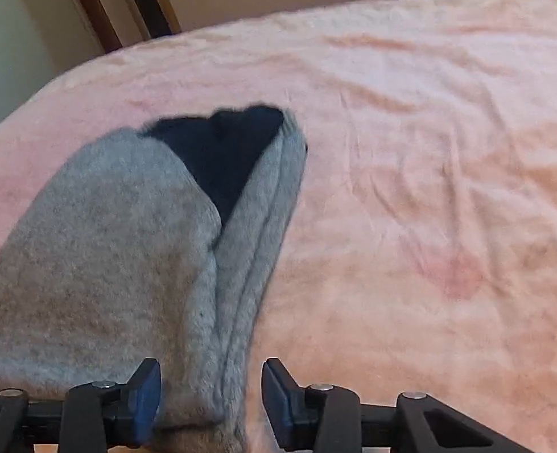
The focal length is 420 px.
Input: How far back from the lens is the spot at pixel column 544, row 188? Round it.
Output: approximately 22 centimetres
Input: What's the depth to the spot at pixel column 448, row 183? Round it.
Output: approximately 25 centimetres
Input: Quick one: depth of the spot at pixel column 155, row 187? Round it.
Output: approximately 26 centimetres
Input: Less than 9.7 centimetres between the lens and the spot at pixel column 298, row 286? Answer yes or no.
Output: no
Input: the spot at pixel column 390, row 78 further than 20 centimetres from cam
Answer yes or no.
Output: yes
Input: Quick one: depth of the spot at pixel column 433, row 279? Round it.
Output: approximately 20 centimetres
